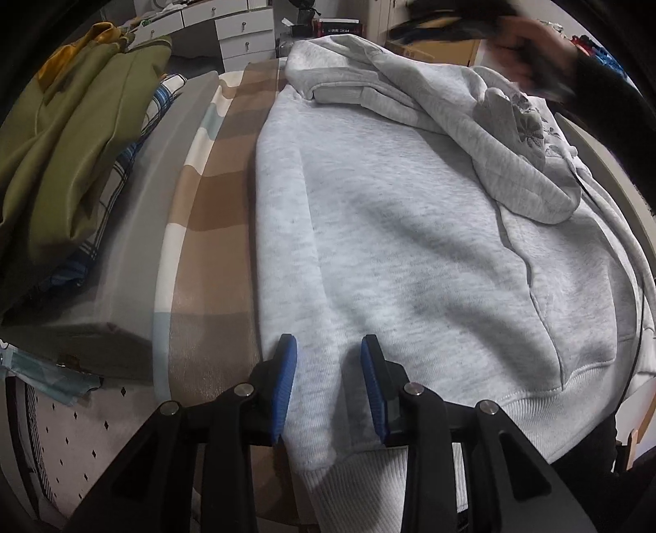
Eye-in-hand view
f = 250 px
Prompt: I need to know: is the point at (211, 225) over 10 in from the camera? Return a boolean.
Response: false

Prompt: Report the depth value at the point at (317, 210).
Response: about 6 in

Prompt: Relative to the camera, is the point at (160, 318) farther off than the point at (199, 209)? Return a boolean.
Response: false

